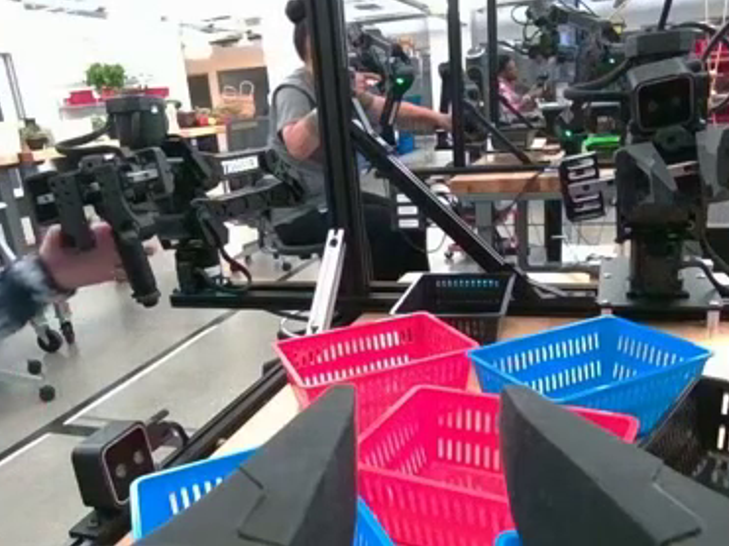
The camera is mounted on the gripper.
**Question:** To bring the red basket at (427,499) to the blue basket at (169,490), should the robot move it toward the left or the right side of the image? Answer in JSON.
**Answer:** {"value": "left"}

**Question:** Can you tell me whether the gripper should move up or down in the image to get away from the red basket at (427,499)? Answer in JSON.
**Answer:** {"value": "up"}

